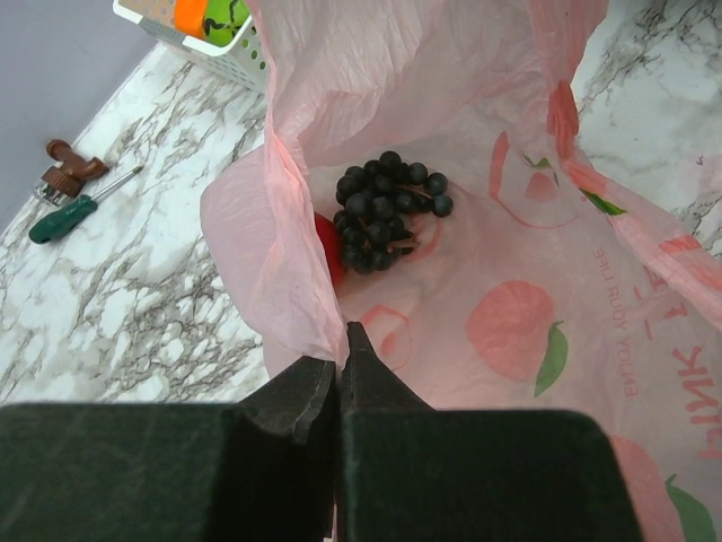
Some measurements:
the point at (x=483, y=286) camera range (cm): 33.5
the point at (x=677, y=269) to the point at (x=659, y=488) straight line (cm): 12.7
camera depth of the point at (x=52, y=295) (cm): 51.9
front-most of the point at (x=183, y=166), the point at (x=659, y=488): point at (x=659, y=488)
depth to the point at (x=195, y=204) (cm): 47.5
